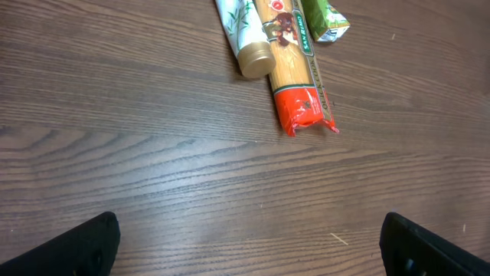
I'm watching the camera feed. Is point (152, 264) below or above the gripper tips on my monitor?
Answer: In the photo, point (152, 264) is below the gripper tips.
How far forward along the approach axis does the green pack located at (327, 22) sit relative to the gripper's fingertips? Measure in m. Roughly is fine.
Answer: About 0.36 metres along the axis.
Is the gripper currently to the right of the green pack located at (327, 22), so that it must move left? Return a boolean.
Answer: false
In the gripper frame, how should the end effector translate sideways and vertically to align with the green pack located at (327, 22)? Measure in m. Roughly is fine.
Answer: Shift 0.13 metres right and 0.07 metres up.
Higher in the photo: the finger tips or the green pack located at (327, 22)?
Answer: The green pack located at (327, 22) is higher in the photo.
